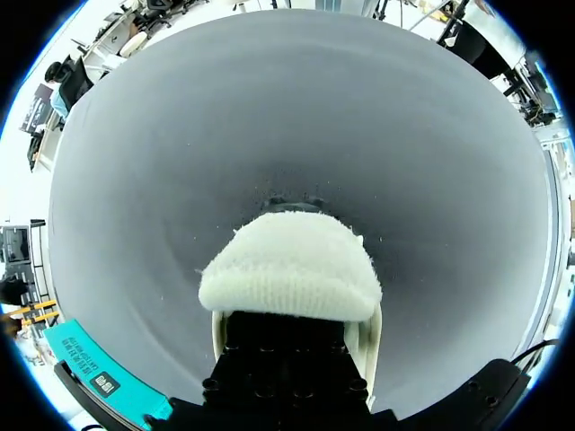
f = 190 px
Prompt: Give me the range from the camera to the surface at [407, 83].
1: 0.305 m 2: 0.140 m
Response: 2

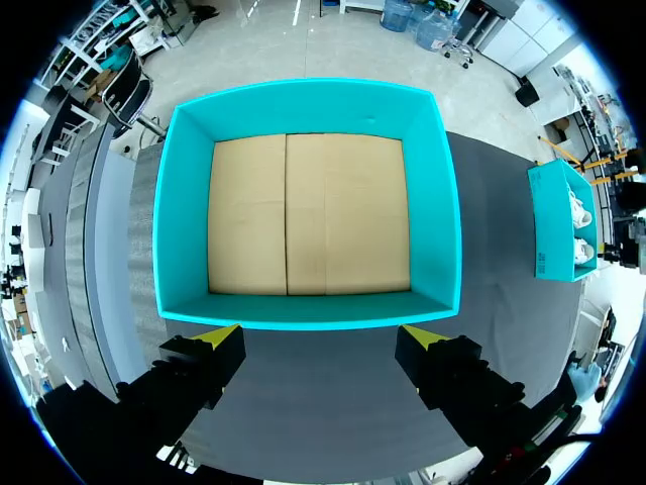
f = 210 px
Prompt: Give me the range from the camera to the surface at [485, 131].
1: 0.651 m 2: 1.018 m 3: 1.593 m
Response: 2

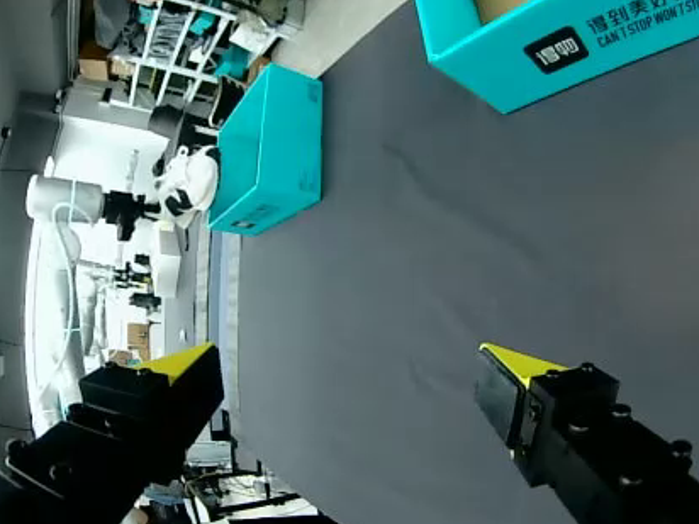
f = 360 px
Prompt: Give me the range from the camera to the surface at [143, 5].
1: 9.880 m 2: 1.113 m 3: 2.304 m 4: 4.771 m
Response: 3

